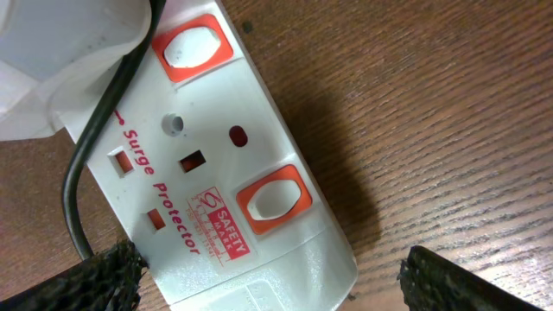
Query: One person says the socket is left of the white adapter in the camera view; another says right. Which word did the correct person use: right or left?
A: left
B: right
Result: B
Query: In the image, which direction should the socket be nudged to increase its distance from the white adapter, left or right?
A: left
B: right
Result: B
Query: If the photo were flipped upside down, which of the white adapter or the red switch would end up nearer the top edge?
A: the white adapter
B: the red switch
Result: B
